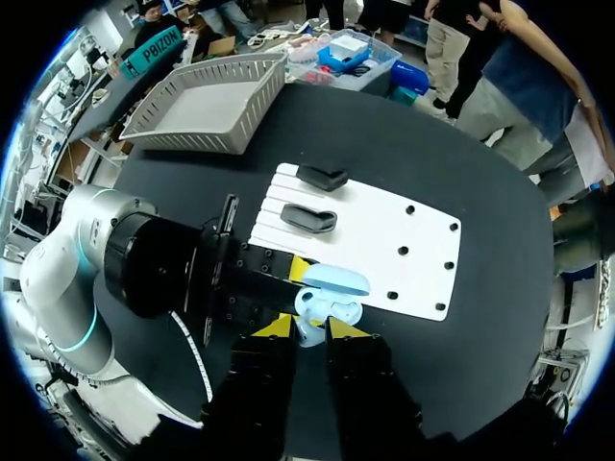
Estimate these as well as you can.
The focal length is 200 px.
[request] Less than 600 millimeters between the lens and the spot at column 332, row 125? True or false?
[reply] true
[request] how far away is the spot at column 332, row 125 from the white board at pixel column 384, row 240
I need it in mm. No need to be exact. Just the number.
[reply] 216
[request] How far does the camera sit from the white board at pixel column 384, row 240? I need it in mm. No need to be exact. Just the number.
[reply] 258
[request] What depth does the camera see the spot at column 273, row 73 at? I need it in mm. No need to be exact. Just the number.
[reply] 266
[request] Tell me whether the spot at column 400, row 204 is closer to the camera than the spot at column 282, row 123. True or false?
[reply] true
